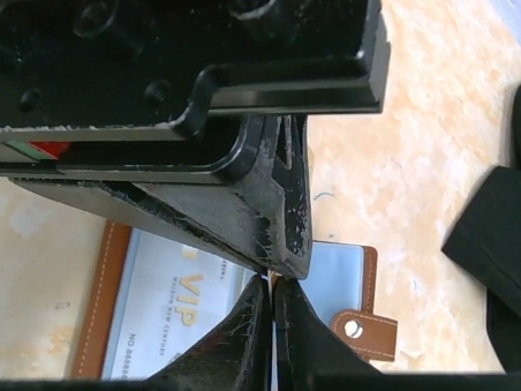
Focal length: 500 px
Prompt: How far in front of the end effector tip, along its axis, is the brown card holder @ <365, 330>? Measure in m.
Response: 0.042 metres

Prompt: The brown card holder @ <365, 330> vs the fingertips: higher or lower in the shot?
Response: Lower

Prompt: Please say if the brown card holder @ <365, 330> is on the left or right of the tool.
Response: Right

